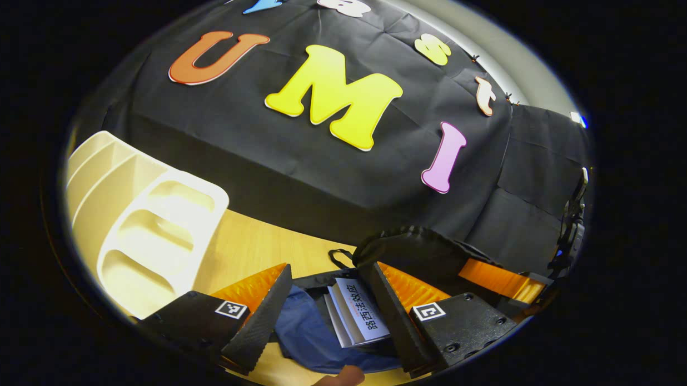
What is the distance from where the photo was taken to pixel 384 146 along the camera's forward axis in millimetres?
540

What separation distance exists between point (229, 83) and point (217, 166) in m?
0.281

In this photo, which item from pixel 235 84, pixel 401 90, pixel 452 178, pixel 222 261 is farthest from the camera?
pixel 452 178

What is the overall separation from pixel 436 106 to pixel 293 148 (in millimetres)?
544

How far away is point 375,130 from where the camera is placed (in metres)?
0.511

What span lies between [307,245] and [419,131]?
57.4 cm

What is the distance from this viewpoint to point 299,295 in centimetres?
26.0

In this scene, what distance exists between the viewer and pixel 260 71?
0.338 metres

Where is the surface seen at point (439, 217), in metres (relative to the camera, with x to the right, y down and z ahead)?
(0.379, 0.109, 0.611)

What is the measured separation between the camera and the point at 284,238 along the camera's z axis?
1.592 ft

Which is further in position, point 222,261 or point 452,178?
point 452,178

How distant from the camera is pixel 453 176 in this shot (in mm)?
574

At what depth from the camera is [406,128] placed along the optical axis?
0.533m

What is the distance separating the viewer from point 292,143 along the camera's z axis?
0.456 m

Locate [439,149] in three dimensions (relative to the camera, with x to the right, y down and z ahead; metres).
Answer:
(0.348, -0.177, 0.552)

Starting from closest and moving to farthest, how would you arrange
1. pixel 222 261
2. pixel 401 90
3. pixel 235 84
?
pixel 222 261
pixel 235 84
pixel 401 90

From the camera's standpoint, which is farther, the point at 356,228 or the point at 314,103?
the point at 356,228

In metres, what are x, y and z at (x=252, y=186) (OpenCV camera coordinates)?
(-0.265, -0.022, 0.462)

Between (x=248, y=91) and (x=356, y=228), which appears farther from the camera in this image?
(x=356, y=228)

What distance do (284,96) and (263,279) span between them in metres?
0.486

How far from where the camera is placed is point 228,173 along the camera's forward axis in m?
0.422

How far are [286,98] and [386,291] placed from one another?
51.2cm

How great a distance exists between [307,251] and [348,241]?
0.668 feet
